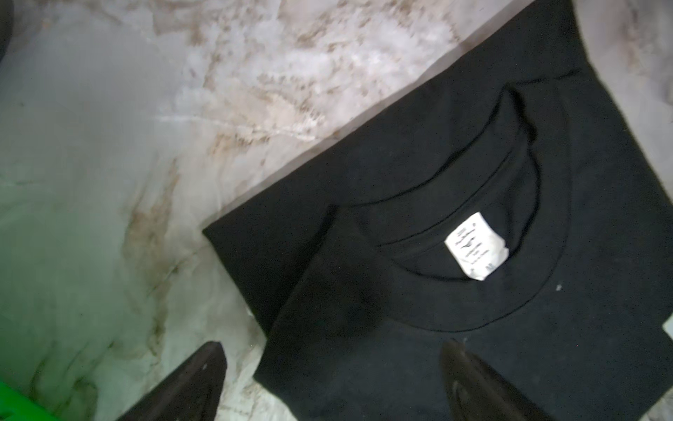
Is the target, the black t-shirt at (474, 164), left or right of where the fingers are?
right

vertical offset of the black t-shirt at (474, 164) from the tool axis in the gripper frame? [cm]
5.1 centimeters up

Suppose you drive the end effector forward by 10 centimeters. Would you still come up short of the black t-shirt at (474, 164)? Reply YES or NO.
NO

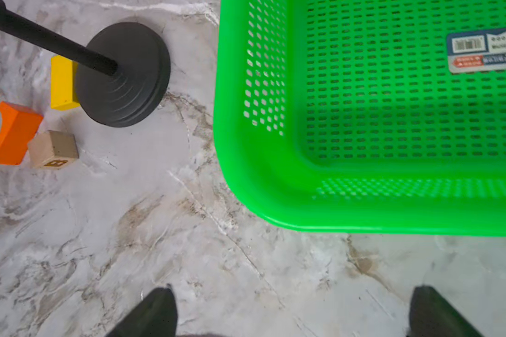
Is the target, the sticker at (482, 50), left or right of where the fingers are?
right

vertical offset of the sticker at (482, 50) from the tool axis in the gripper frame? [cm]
2.3 centimeters up

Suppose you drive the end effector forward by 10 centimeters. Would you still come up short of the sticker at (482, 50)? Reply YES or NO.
YES

